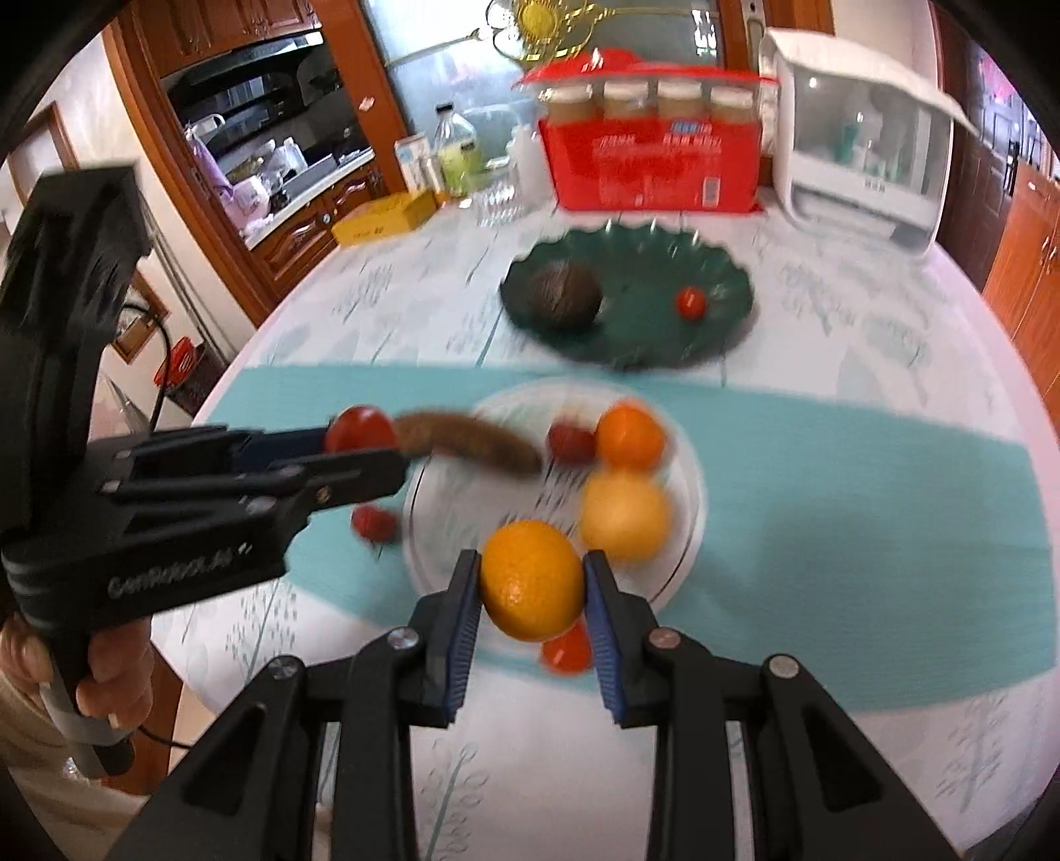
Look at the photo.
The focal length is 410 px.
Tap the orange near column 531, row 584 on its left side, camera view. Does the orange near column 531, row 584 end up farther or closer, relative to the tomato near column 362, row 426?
farther
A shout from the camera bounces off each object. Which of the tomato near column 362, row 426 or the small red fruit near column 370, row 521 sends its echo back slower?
the small red fruit
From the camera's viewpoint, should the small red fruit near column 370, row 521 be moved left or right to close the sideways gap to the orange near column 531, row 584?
right
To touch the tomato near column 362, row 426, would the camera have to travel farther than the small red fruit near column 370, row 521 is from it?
no
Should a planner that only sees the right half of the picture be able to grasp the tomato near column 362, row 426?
no
